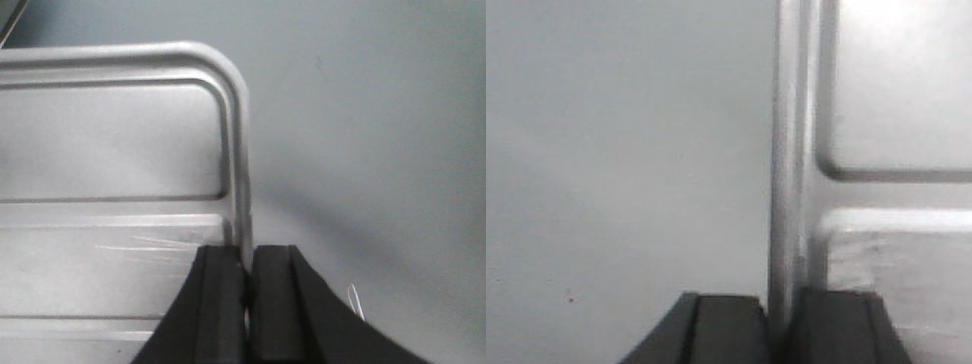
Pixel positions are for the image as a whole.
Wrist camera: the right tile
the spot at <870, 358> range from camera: 9.1cm.
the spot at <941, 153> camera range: 12.3cm.
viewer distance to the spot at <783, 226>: 11.6cm.
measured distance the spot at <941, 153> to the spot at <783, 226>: 3.0cm.
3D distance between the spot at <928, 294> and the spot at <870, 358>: 3.9cm.
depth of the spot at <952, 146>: 12.2cm.
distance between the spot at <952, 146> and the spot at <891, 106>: 1.3cm.
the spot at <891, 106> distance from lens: 11.9cm.
